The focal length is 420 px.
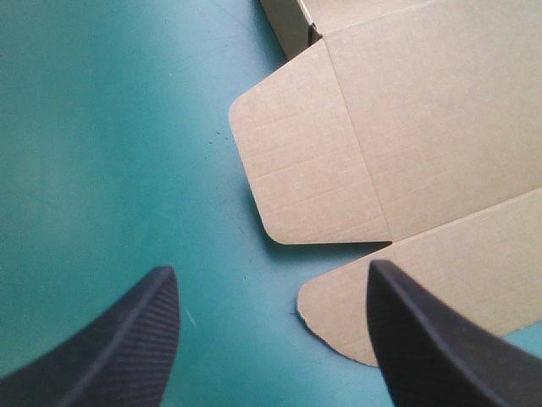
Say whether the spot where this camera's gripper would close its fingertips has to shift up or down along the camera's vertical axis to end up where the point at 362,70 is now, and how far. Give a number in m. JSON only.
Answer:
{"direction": "up", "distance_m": 0.125}

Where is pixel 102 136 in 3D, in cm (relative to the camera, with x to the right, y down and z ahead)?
(-16.5, -4.6, 42.3)

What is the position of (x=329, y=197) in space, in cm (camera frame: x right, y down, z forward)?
(5.1, 1.2, 34.7)

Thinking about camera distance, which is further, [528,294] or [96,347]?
[528,294]

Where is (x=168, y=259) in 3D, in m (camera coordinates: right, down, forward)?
(-0.088, 0.069, 0.374)

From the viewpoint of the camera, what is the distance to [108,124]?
0.428m

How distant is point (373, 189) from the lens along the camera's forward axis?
0.349 metres

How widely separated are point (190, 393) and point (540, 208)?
0.326 m

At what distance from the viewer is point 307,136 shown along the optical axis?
0.348 meters

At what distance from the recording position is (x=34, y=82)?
1.469 ft

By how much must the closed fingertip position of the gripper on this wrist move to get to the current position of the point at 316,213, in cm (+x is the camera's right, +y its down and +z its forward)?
(3.9, -0.6, 22.7)

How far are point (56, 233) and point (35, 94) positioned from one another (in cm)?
15.8

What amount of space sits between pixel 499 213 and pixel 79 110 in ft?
1.339

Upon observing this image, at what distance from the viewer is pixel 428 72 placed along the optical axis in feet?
1.170

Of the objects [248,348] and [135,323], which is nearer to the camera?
[135,323]

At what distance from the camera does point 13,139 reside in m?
0.423

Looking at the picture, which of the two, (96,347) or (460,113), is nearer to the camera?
(96,347)

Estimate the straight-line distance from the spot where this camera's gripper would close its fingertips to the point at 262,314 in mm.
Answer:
248

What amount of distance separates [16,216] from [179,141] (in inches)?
6.48

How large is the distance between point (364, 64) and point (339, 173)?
94 mm

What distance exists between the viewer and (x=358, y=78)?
35.2 cm

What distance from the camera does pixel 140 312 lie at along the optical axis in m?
0.091

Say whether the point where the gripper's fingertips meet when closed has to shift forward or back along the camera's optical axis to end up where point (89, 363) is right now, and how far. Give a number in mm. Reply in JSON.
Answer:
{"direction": "back", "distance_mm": 47}

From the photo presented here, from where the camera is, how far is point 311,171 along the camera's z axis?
1.137 ft

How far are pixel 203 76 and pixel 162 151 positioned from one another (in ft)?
0.314
